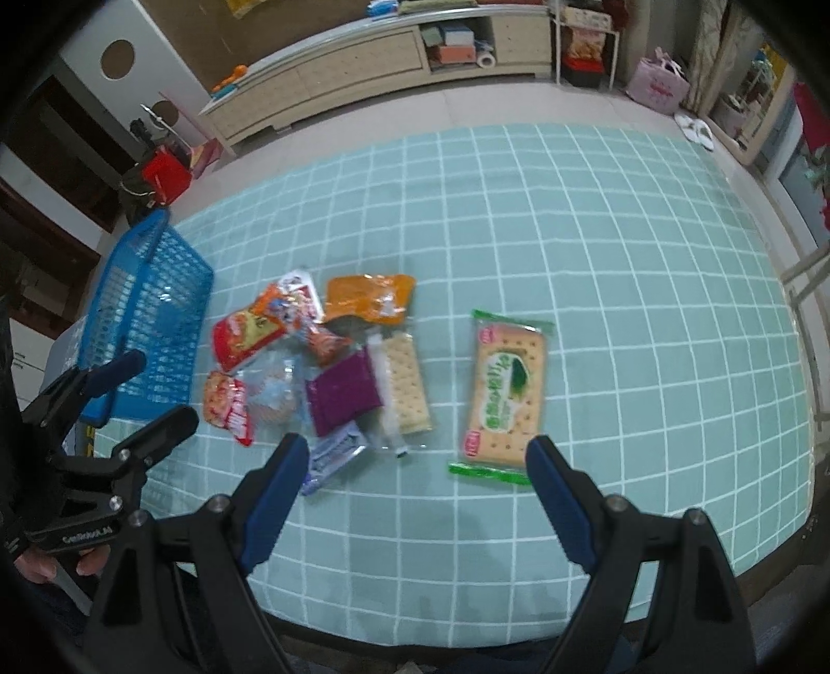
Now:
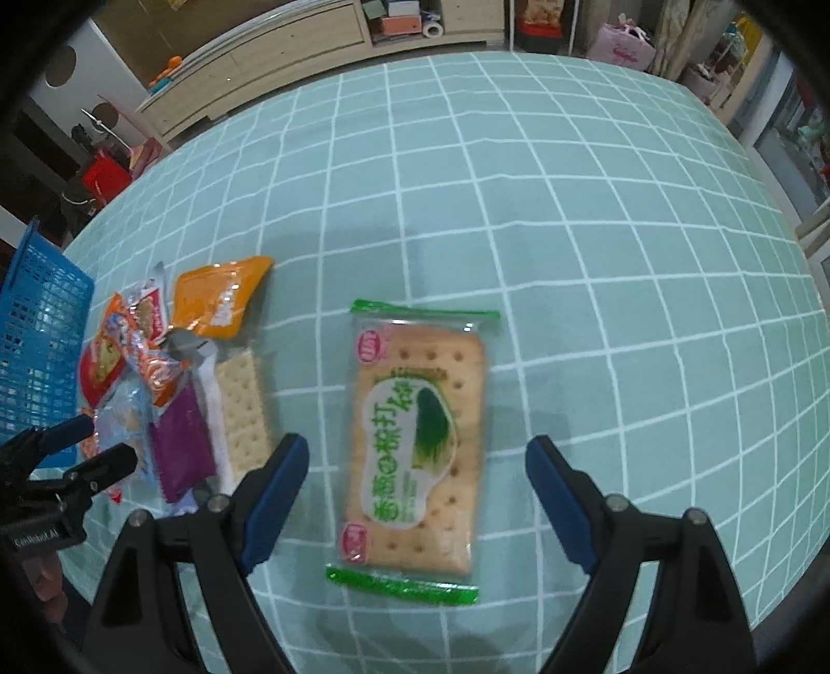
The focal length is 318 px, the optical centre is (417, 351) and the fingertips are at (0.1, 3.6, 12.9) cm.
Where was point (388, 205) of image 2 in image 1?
[489, 253]
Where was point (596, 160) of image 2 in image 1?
[617, 228]
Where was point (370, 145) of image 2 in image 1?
[472, 206]
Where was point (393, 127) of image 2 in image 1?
[487, 193]
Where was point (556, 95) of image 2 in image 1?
[596, 171]
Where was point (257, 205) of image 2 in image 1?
[393, 236]
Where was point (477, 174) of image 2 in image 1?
[542, 237]
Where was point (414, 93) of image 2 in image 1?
[497, 163]
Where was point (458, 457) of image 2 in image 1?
[531, 395]
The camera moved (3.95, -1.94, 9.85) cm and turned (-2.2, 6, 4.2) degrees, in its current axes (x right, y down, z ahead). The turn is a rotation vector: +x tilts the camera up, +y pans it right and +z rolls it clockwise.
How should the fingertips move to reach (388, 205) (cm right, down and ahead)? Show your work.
Match in image 1: (489, 253)
Lens distortion: too large to triangulate
Depth by eye ≈ 14.0 cm
Right of the camera ≈ -1.4 cm
Down from the camera ≈ -7.0 cm
Offset = (right, down, depth) - fingertips = (-1.4, -7.0, 14.0) - (0.1, 3.6, 12.9) = (-1.5, -10.6, 1.1) cm
Between the fingers? no
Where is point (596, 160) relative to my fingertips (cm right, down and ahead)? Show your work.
Match in image 1: (617, 228)
Lens distortion: too large to triangulate
Depth by eye ≈ 13.4 cm
Right of the camera ≈ 10.1 cm
Down from the camera ≈ -10.8 cm
Offset = (right, down, depth) - fingertips = (10.1, -10.8, 13.4) - (0.1, 3.6, 12.9) = (10.0, -14.4, 0.5) cm
Between the fingers? no
